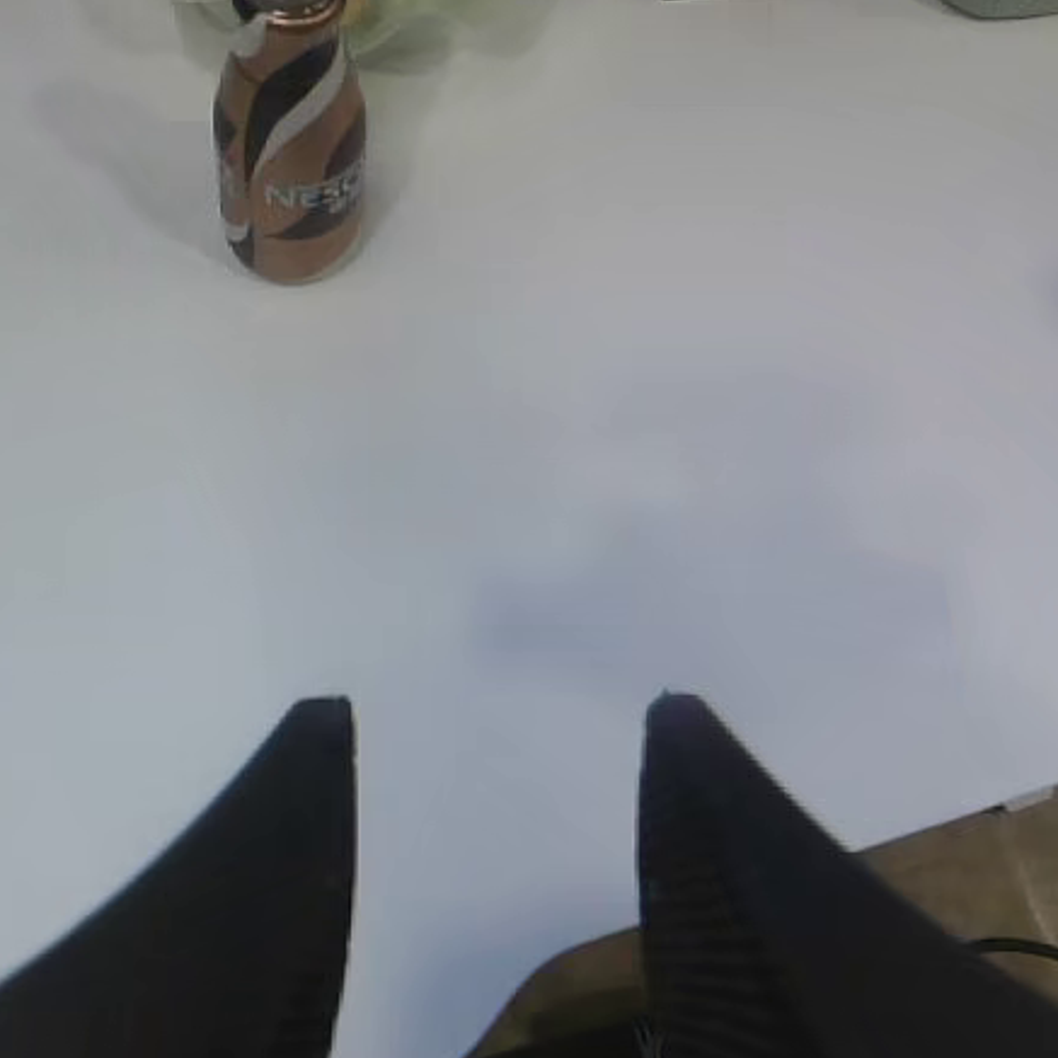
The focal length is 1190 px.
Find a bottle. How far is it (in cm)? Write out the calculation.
Location: (291, 102)
Edges: (216, 105), (364, 105)
Span in the image = 364 - 216 = 148 px
Physical span ~ 5.5 cm
Distance from the camera = focal length * physical span / span in the image = 1190 * 5.5 / 148 = 44.2 cm
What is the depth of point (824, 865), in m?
0.085
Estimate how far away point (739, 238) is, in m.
0.561
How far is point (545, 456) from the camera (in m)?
0.497
